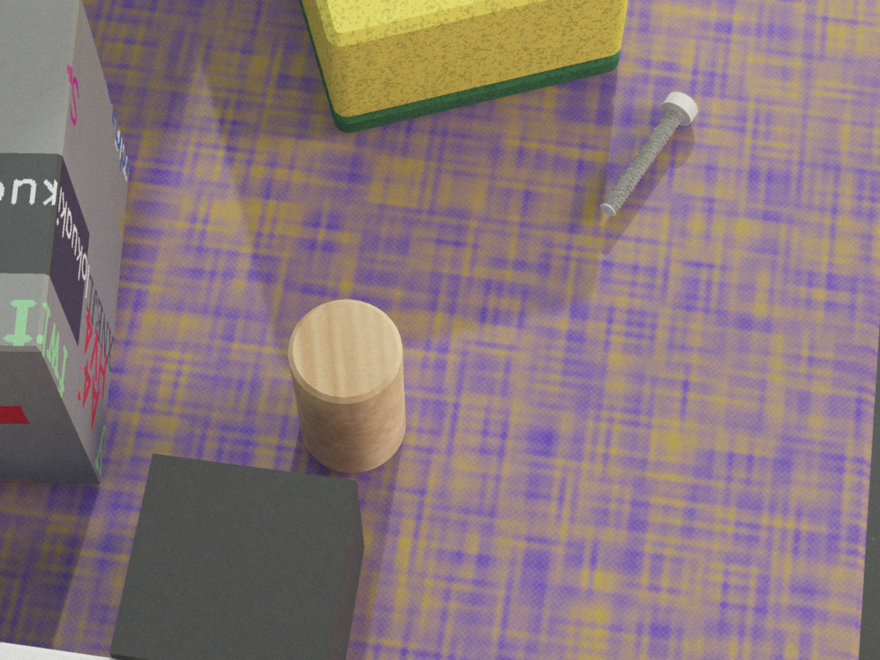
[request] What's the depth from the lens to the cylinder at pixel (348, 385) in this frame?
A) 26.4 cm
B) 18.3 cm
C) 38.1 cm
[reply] C)
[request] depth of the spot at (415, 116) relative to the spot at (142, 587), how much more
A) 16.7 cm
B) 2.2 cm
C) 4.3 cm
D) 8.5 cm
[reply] D)
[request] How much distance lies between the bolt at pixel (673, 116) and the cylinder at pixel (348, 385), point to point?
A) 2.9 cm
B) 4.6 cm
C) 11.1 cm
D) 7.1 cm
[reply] C)
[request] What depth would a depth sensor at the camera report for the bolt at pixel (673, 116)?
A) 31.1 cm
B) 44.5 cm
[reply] B)
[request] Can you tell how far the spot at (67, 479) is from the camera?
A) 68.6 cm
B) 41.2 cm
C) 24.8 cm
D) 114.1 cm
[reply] B)
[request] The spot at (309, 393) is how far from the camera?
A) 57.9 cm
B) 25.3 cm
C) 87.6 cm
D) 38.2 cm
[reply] D)
